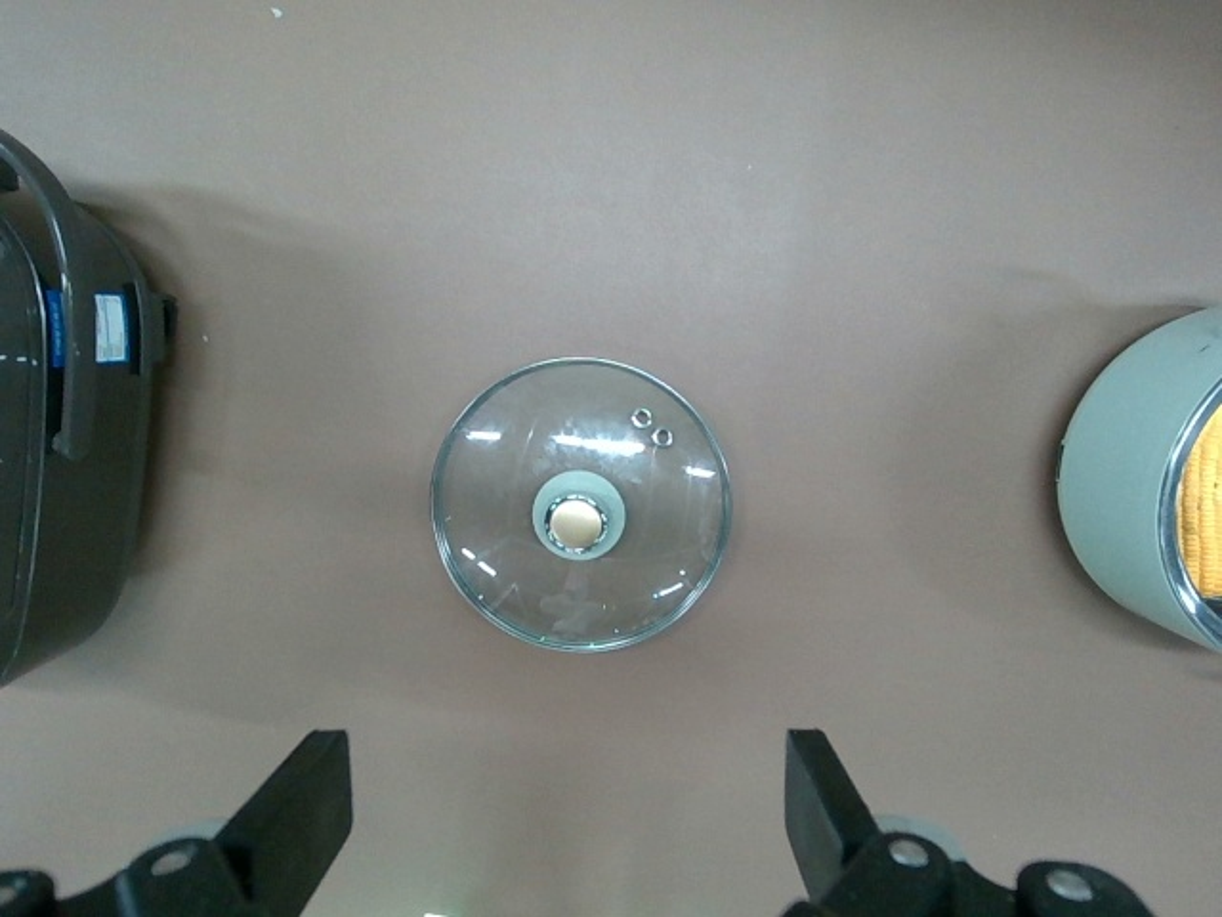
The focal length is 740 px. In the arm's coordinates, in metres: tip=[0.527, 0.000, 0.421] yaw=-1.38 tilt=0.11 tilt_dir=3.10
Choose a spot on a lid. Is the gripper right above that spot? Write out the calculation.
Lid: at (583, 486)
Spot straight below the gripper: (618, 438)
Error right in the image ≈ -0.025 m
Error up in the image ≈ -0.030 m
Image right, in the arm's axes = (cos(yaw), sin(yaw)) = (cos(-1.38), sin(-1.38)) = (0.190, -0.982)
Image up, in the arm's axes = (-sin(yaw), cos(yaw)) = (0.982, 0.190)
Move = error right × image right + error up × image up = -0.025 × (0.190, -0.982) + (-0.030) × (0.982, 0.190) = (-0.034, 0.019) m
Target = tip + move = (0.527, 0.000) + (-0.034, 0.019) = (0.493, 0.019) m
Length of the move = √((-0.034)² + 0.019²) = 0.039 m
Lined up (within 0.02 m)? 0.039 ≥ 0.02, so no
